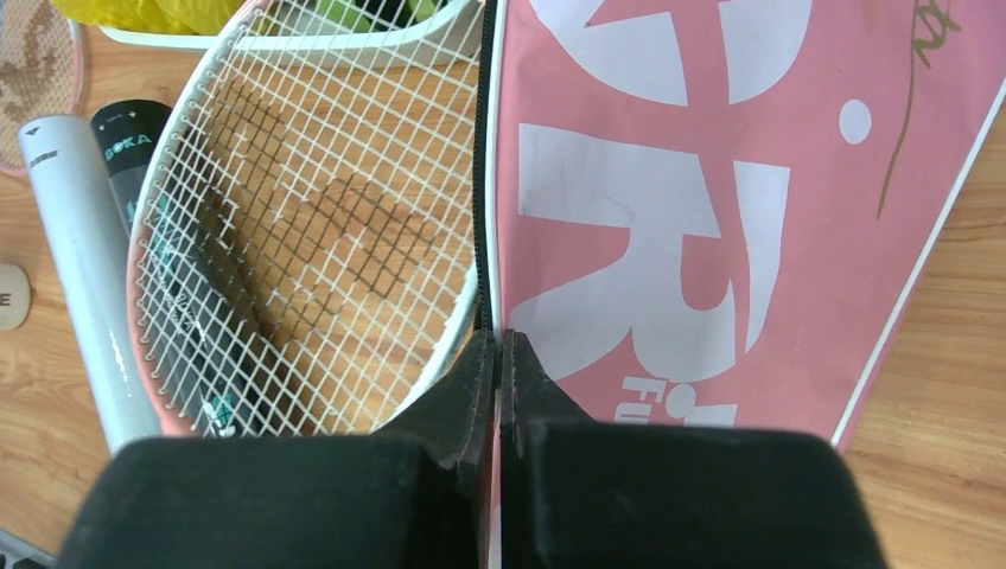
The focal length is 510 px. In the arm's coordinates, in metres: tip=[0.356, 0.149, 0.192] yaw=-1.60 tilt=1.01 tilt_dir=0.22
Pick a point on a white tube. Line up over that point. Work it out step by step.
White tube: at (89, 243)
Where the gripper would land: (598, 332)
Error right in the image: about -0.401 m
Error up in the image: about 0.072 m
Image right, in the arm's axes = (cos(yaw), sin(yaw)) = (cos(-1.60), sin(-1.60)) = (-0.029, -1.000)
Image up, in the arm's axes = (-sin(yaw), cos(yaw)) = (1.000, -0.029)
Move = error right * image right + error up * image up = -0.401 * (-0.029, -1.000) + 0.072 * (1.000, -0.029) = (0.084, 0.399) m
New position = tip + move = (0.356, 0.149) + (0.084, 0.399) = (0.440, 0.548) m
Distance to move = sqrt(0.084^2 + 0.399^2) = 0.408 m
Lined up already (within 0.02 m)? 0.408 >= 0.02, so no
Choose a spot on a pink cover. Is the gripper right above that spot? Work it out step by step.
Pink cover: at (714, 125)
Where the gripper would land: (598, 332)
Error right in the image: about 0.068 m
Error up in the image: about 0.074 m
Image right, in the arm's axes = (cos(yaw), sin(yaw)) = (cos(-1.60), sin(-1.60)) = (-0.029, -1.000)
Image up, in the arm's axes = (-sin(yaw), cos(yaw)) = (1.000, -0.029)
Move = error right * image right + error up * image up = 0.068 * (-0.029, -1.000) + 0.074 * (1.000, -0.029) = (0.072, -0.070) m
New position = tip + move = (0.356, 0.149) + (0.072, -0.070) = (0.428, 0.079) m
Distance to move = sqrt(0.072^2 + (-0.070)^2) = 0.100 m
Lined up (within 0.02 m)? 0.100 >= 0.02, so no
